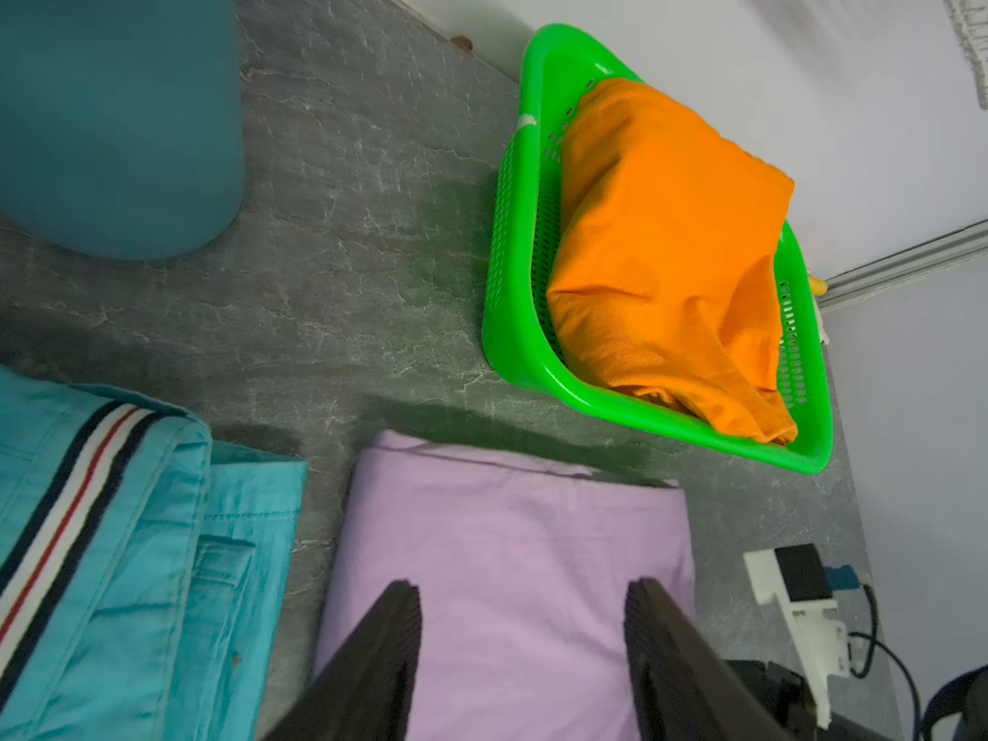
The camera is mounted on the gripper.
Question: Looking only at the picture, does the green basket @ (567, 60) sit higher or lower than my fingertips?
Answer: higher

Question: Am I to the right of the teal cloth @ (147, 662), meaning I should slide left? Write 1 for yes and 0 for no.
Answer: 1

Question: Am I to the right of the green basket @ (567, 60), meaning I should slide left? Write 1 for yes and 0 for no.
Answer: 0

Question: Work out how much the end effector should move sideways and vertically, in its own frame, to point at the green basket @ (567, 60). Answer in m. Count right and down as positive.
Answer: 0.039, -0.138

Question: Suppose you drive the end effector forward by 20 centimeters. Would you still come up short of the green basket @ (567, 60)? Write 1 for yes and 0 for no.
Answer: 1

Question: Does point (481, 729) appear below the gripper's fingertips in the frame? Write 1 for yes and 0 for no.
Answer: 1

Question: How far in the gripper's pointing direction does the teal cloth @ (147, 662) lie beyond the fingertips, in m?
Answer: 0.028

